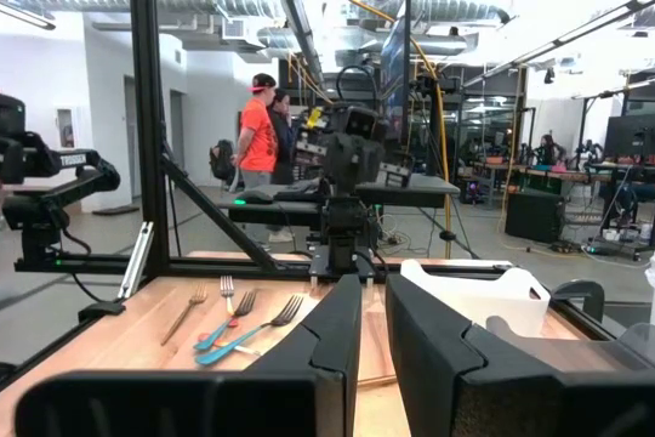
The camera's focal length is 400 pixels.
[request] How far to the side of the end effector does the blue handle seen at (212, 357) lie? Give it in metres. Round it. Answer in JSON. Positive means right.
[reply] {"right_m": -0.17}
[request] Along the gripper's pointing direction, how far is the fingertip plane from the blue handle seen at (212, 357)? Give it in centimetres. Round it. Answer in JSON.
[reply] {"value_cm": 29}
